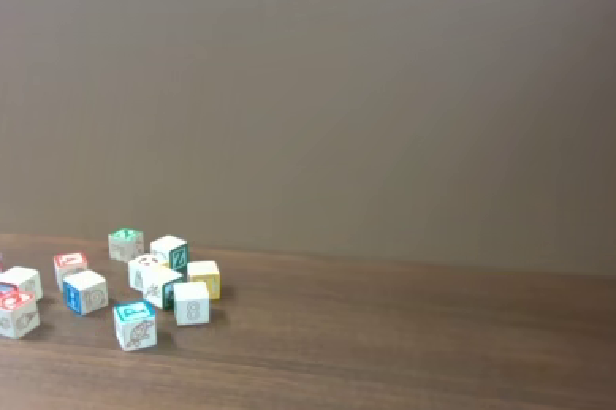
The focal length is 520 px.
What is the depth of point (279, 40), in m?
0.540
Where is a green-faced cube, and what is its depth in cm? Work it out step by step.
Location: (168, 247)
Edge pixels: (151, 244), (188, 259)
Apparent size = √((188 - 151)² + (259 - 244)²) = 40 px
Physical size ≈ 4.3 cm
Distance = focal length × physical size / apparent size = 520 × 4.3 / 40 = 55.9 cm
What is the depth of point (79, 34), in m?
0.561
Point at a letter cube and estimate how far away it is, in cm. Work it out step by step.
Location: (132, 314)
Edge pixels: (131, 302), (139, 347)
Apparent size = √((139 - 131)² + (347 - 302)²) = 46 px
Physical size ≈ 3.9 cm
Distance = focal length × physical size / apparent size = 520 × 3.9 / 46 = 44.1 cm
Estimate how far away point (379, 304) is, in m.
0.524
